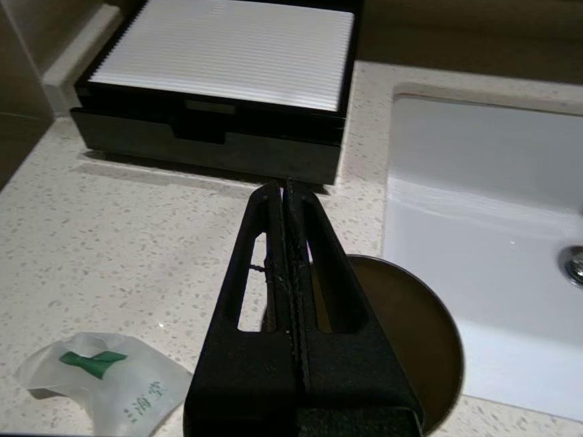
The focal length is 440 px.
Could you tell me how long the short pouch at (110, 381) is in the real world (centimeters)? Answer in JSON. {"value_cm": 8.1}
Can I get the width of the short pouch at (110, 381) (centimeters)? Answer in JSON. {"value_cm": 5.0}
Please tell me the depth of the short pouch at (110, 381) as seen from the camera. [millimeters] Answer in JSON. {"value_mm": 246}
